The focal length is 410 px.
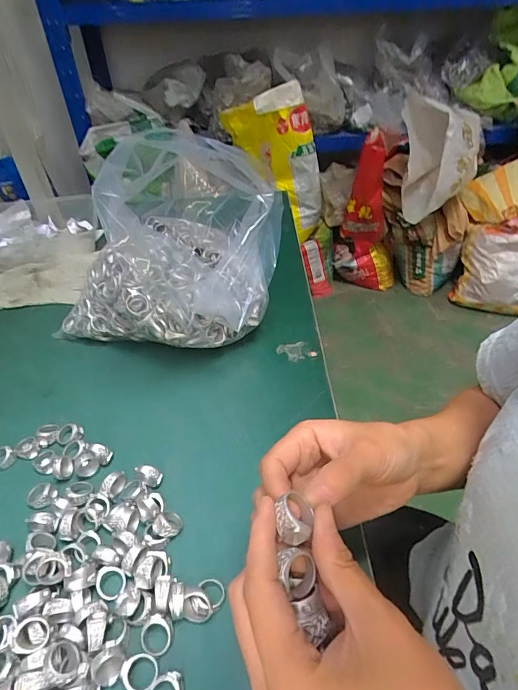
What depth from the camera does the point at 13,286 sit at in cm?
60.0

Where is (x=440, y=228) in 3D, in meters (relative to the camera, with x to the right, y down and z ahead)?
(0.761, -0.488, 1.727)

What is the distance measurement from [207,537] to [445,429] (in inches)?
8.12

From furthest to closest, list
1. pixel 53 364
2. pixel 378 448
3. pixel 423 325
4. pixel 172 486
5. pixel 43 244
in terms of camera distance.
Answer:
pixel 423 325
pixel 43 244
pixel 53 364
pixel 172 486
pixel 378 448

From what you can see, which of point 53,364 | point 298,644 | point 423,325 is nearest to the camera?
point 298,644

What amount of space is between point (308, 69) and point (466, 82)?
2.271ft

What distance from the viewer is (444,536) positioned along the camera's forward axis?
0.422 metres

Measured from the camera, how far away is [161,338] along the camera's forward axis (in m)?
0.456

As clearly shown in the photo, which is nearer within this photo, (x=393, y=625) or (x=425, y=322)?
(x=393, y=625)

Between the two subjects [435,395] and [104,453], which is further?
[435,395]

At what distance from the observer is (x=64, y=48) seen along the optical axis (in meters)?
1.744

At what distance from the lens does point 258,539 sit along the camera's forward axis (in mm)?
180

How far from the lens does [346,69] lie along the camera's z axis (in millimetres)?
1702

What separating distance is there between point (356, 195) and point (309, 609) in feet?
5.357

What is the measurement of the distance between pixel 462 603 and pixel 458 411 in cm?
15.8

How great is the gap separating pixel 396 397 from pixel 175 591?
135.6cm

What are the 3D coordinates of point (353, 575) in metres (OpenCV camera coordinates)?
(0.041, 0.099, 0.176)

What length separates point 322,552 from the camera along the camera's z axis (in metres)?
0.183

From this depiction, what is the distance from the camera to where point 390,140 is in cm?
165.6

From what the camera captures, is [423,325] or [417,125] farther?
[423,325]

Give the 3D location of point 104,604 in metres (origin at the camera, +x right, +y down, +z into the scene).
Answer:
(-0.108, 0.182, 0.288)

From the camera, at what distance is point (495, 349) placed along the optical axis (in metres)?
0.376

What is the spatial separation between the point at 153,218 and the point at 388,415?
1165 mm
